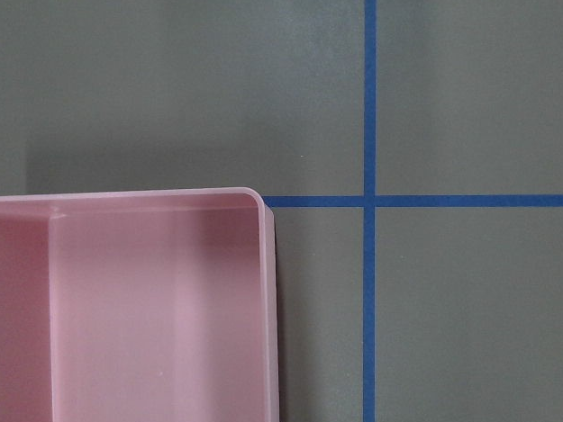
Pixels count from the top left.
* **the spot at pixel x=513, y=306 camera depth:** 0.356 meters
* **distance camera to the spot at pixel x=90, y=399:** 0.400 meters
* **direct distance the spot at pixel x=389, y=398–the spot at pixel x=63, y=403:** 0.310 meters
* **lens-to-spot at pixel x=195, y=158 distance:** 0.393 meters
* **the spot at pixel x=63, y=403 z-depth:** 0.403 meters
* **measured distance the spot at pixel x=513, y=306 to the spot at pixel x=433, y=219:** 0.099 meters
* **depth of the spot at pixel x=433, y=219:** 0.365 meters
